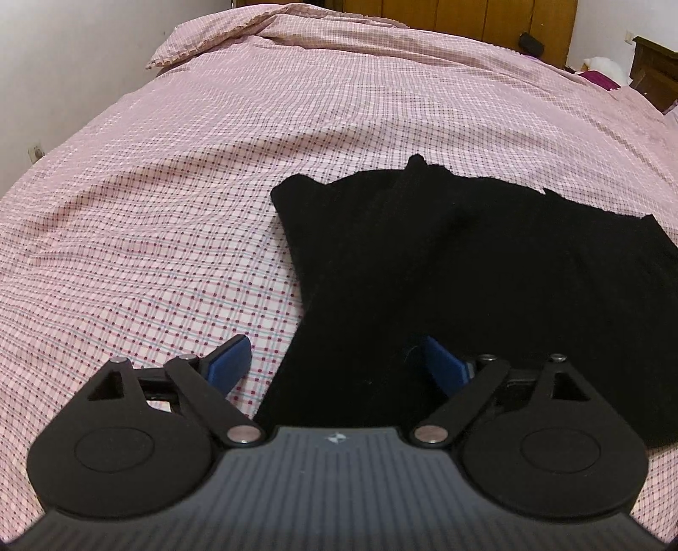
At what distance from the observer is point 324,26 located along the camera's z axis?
2.195ft

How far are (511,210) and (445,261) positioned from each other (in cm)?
9.3

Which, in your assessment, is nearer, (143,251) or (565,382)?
(565,382)

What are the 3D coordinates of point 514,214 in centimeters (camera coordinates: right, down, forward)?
(13.6, -4.1, 21.8)

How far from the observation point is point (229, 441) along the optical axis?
58 mm

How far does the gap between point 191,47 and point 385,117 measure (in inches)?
26.69

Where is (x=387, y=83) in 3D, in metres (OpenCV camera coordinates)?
(0.079, -0.295, 0.448)

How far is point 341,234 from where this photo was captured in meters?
0.185

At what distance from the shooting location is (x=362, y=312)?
15.0 cm

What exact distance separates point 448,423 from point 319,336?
0.083 m

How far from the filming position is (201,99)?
403 millimetres

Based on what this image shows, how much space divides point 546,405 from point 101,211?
33.2 cm

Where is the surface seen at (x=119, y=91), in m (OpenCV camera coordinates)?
(-1.297, -1.038, 1.331)

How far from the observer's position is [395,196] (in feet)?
0.689

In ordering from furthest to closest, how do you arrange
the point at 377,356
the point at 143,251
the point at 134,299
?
the point at 143,251
the point at 134,299
the point at 377,356

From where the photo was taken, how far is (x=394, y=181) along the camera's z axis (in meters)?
0.229

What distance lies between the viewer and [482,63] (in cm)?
64.6

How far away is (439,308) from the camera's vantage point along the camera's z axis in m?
0.162

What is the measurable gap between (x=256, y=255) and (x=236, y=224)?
0.037 metres

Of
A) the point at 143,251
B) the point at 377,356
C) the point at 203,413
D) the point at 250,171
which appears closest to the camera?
the point at 203,413

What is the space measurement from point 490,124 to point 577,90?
766mm

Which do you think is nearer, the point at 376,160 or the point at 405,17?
the point at 376,160

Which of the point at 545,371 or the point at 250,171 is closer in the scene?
the point at 545,371
